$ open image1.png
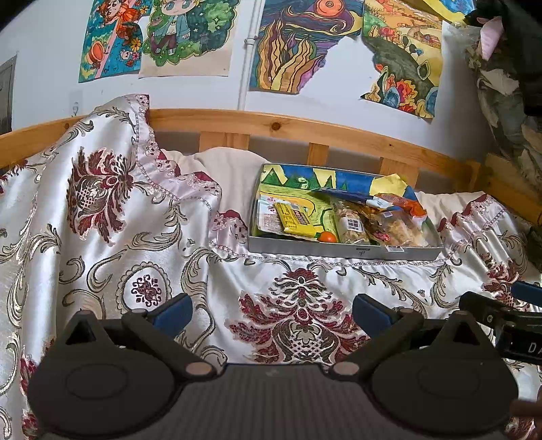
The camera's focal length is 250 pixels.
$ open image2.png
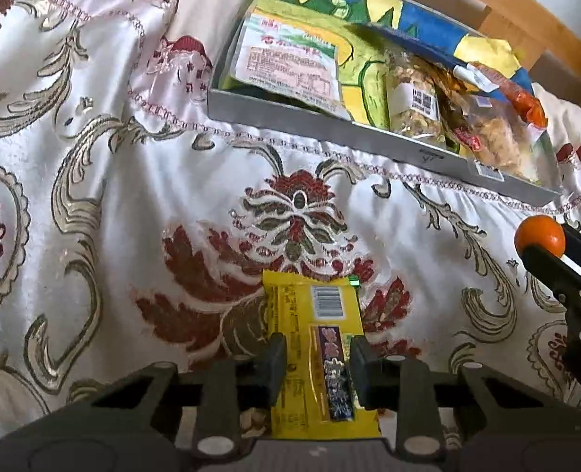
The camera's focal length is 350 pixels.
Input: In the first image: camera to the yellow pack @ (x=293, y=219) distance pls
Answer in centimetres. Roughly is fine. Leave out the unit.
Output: 39
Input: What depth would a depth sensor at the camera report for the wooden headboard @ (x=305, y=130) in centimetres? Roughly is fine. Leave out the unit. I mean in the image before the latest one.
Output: 53
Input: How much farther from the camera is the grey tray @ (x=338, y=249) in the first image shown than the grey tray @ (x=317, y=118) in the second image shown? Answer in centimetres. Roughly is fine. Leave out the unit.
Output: 14
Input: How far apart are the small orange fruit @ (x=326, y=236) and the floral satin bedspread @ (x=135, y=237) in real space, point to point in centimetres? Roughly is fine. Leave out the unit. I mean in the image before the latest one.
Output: 28
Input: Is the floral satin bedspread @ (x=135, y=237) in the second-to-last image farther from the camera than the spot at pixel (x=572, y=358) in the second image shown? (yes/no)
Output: yes
